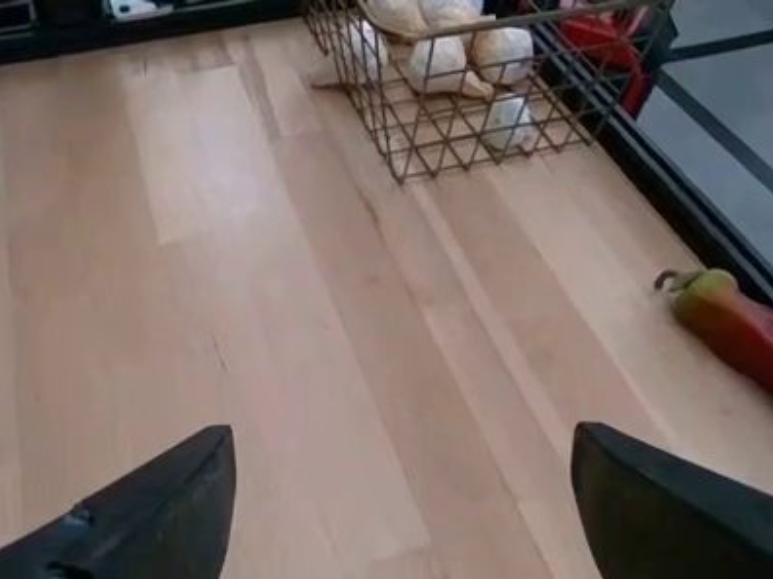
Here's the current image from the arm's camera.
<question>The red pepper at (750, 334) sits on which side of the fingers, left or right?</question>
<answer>Right</answer>
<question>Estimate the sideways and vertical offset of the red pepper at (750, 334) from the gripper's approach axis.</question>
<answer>Right: 21.5 cm / down: 5.8 cm</answer>
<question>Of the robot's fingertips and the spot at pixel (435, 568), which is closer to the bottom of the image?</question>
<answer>The spot at pixel (435, 568)</answer>
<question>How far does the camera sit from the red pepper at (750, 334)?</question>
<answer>34.7 cm</answer>
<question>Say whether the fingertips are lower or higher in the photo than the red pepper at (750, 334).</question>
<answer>Lower</answer>
